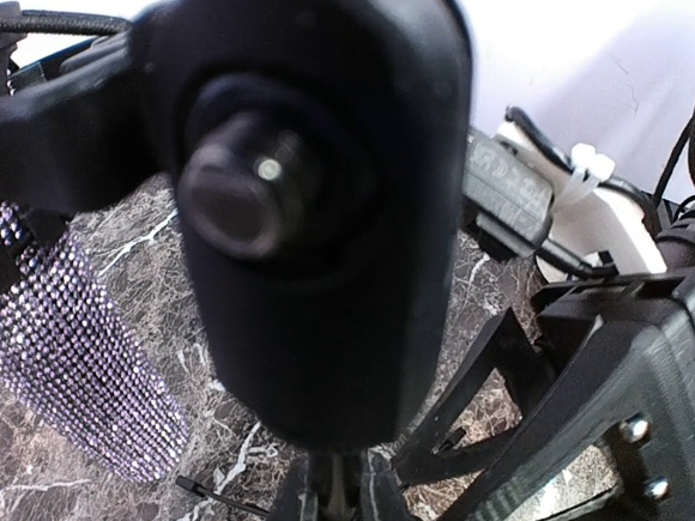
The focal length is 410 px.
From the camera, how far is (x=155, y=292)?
0.37m

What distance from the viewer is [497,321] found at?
6.27 inches

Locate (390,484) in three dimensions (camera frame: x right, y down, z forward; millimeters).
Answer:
(9, 46, 75)

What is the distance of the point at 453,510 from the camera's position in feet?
0.30

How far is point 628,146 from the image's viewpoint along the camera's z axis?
1.525ft

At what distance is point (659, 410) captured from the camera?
74mm

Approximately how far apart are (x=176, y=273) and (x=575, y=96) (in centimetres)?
53.0

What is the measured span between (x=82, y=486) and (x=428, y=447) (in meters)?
0.26

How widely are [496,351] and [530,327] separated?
0.21 meters

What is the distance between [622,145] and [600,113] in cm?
5.8

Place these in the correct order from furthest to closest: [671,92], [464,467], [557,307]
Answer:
[671,92]
[464,467]
[557,307]

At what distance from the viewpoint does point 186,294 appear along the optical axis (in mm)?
366

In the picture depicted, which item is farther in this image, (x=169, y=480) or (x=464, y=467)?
(x=169, y=480)

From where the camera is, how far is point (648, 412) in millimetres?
76

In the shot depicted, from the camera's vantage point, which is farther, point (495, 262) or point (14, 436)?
point (495, 262)

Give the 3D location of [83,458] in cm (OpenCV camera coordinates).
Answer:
(-20.3, 15.5, 24.8)

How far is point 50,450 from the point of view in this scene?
0.25 meters

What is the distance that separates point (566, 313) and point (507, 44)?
0.47 meters

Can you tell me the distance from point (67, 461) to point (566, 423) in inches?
13.26

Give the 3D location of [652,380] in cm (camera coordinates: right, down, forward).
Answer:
(7.1, 2.8, 7.4)

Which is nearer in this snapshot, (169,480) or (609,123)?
(169,480)

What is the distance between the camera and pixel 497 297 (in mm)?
365

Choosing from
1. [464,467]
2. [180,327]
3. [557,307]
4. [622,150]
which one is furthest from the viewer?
[622,150]
